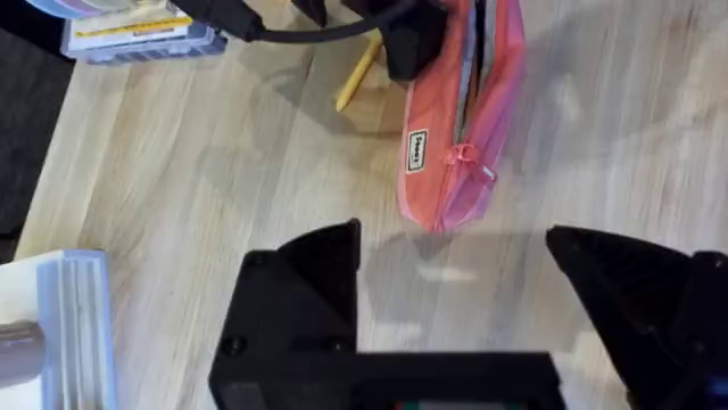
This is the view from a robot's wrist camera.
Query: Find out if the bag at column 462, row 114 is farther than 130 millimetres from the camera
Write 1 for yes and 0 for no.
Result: 1
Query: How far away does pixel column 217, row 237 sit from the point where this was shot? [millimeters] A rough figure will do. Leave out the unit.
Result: 435
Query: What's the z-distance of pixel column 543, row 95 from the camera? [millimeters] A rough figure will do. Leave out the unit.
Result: 376
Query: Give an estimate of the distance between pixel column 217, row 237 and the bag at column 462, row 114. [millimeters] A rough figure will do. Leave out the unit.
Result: 277
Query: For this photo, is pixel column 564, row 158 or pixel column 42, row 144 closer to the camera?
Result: pixel column 564, row 158
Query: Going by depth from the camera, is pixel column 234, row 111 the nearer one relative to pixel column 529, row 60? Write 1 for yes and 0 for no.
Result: 0
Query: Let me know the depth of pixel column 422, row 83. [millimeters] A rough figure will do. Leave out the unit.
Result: 340
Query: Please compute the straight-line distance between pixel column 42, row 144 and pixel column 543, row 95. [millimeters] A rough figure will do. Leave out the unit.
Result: 1995
